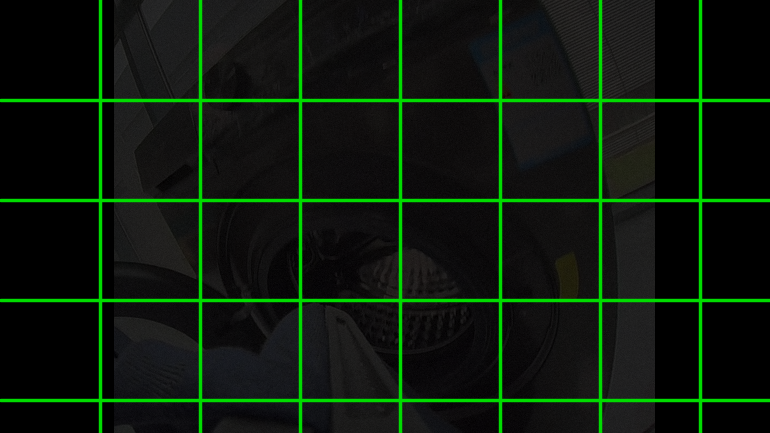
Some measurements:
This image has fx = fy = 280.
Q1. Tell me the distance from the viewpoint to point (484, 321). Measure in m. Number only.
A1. 0.312

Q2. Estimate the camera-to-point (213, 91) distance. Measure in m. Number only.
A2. 0.244

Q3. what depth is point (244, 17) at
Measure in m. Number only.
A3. 0.905

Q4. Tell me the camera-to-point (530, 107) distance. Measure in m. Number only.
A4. 0.202

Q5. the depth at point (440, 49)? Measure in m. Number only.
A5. 0.196

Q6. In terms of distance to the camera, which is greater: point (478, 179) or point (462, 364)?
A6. point (462, 364)

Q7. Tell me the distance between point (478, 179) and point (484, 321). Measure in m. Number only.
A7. 0.165

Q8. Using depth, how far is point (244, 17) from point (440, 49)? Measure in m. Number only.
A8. 1.194

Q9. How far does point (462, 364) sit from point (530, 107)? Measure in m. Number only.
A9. 0.312

